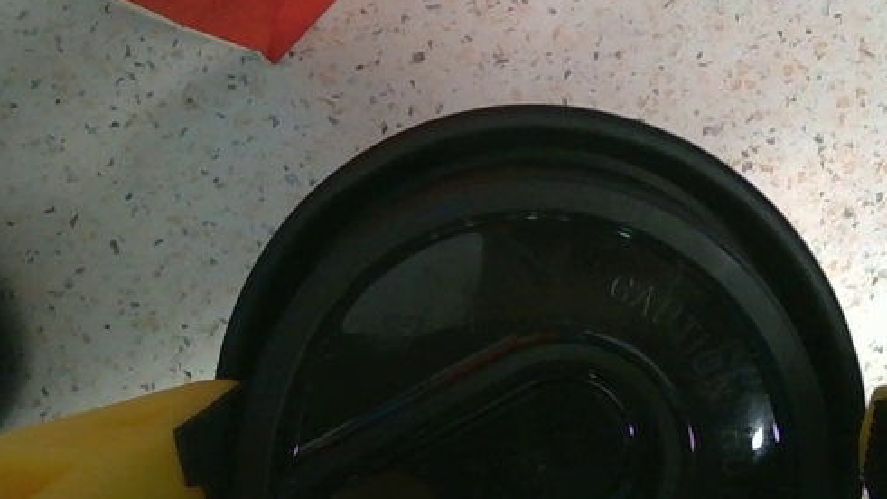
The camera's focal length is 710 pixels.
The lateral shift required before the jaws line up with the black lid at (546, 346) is 0.001 metres left.
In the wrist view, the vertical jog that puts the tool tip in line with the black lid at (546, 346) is 0.012 metres up.
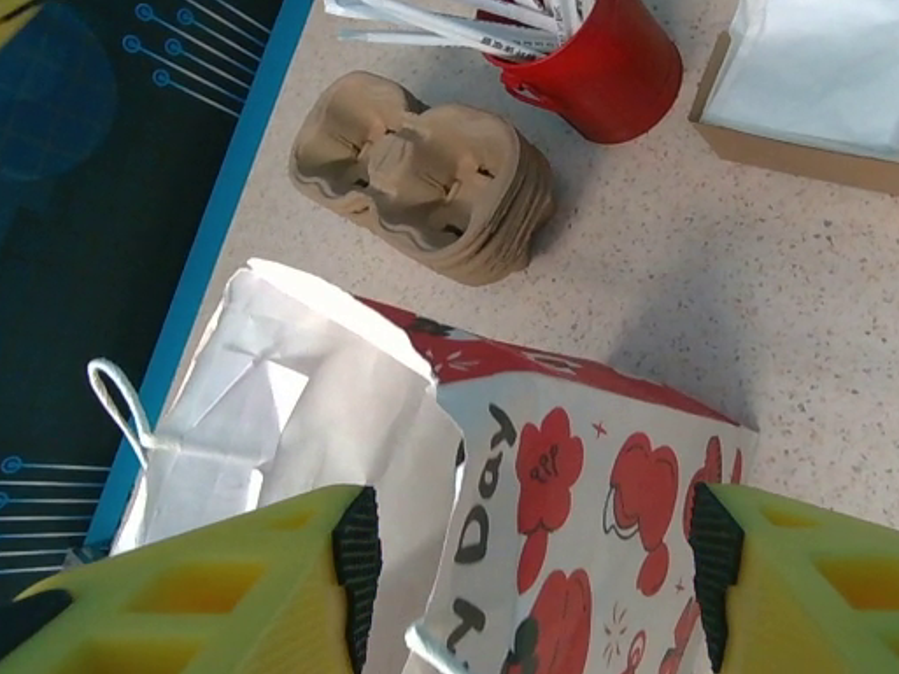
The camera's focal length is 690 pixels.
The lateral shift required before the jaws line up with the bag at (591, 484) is 0.022 metres right.
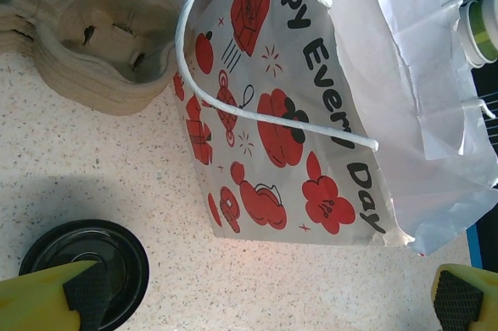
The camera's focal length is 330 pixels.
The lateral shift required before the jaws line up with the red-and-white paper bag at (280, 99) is 0.008 metres right.
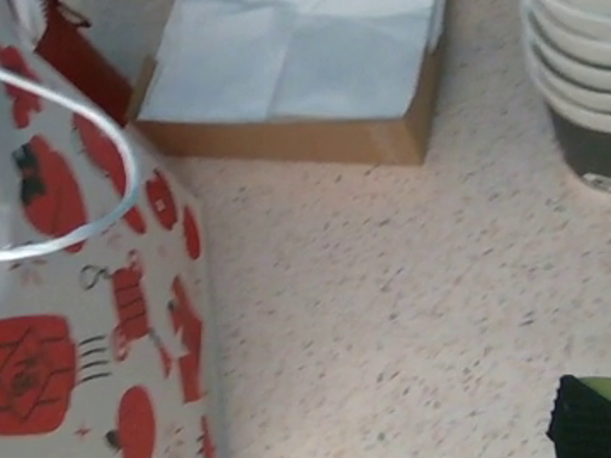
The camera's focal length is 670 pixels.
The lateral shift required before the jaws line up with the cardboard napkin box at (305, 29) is 0.050 metres right.
